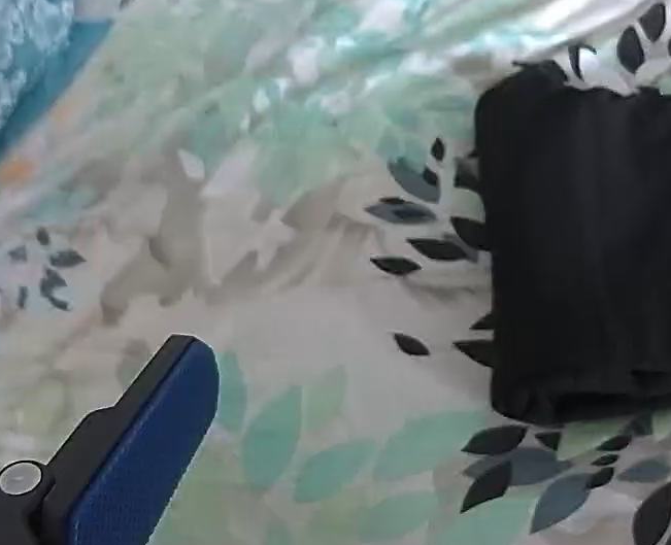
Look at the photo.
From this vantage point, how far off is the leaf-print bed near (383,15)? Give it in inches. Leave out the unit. 21.5
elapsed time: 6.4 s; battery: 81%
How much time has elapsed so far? 6.4 s
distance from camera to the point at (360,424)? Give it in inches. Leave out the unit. 13.4
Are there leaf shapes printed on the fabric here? Yes, the fabric has leaf shapes printed all over it.
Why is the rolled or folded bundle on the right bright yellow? It's black, not yellow.
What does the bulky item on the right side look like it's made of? It seems to be made of soft cloth.
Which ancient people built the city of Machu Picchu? The Inca built Machu Picchu in the 15th century.
